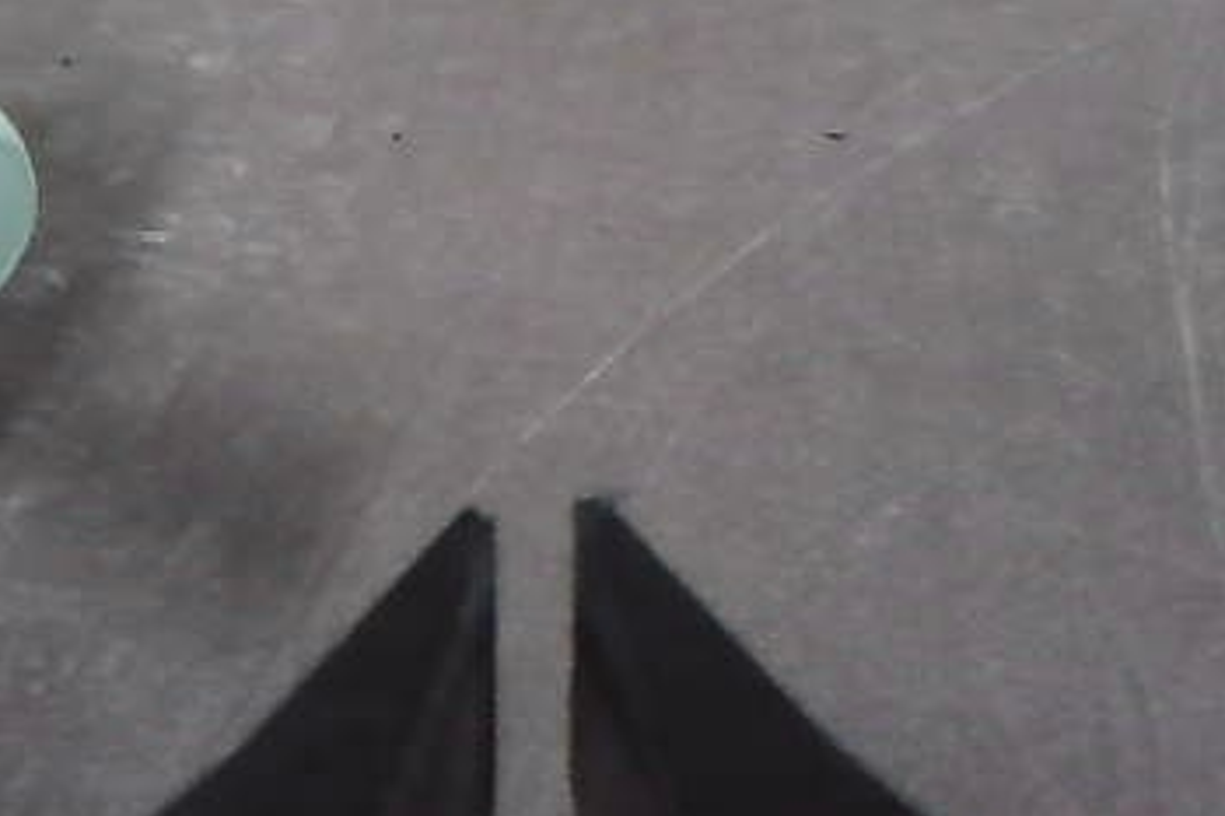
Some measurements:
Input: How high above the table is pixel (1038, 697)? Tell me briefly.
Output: Its height is 0.000 metres.
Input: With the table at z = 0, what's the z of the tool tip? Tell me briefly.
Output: The drop is 0.131 metres.
